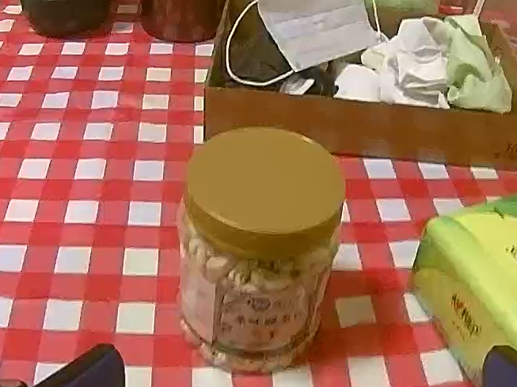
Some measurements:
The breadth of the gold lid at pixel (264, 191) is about 0.087 m.
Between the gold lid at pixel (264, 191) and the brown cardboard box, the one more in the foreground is the gold lid.
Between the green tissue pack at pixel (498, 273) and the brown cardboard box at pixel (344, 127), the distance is 0.229 m.
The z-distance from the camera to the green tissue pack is 0.363 m.
